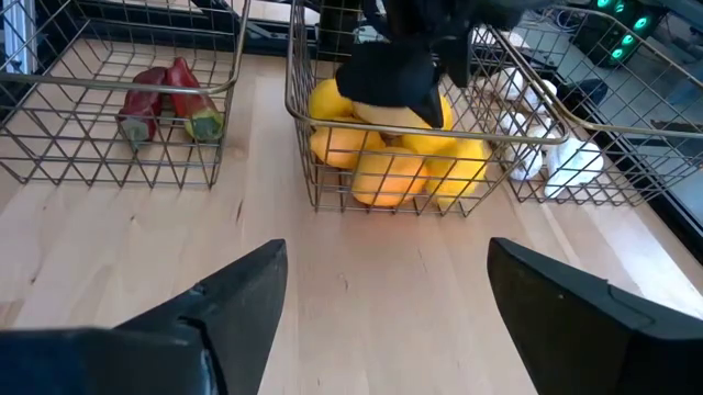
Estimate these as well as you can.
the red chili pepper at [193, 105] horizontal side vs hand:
Left.
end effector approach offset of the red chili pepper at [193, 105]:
10.5 in.
